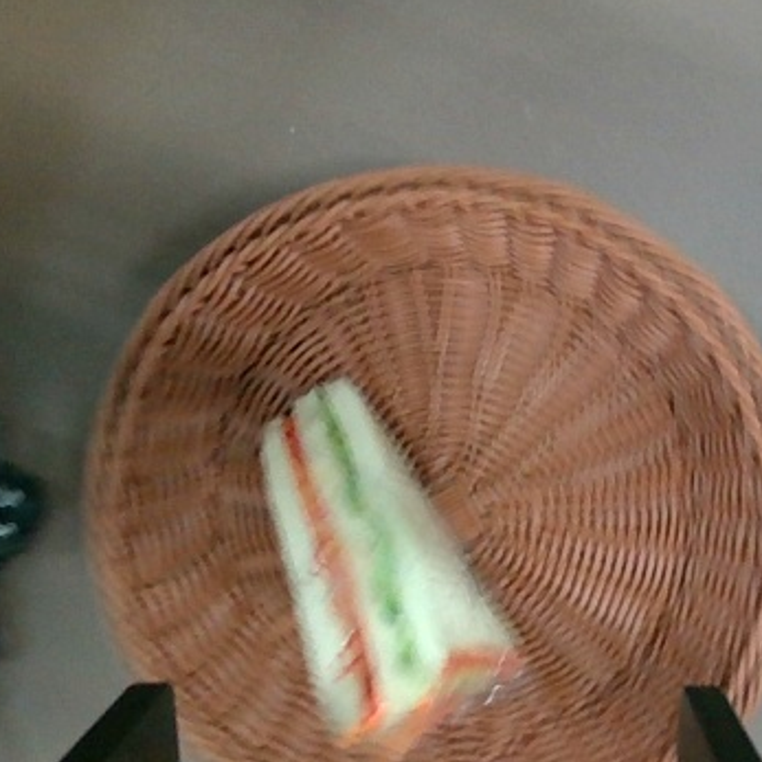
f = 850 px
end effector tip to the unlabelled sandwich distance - 6 inches.
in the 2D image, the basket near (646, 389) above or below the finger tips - Above.
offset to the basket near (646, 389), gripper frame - Right 3 inches; up 1 inch; forward 8 inches.
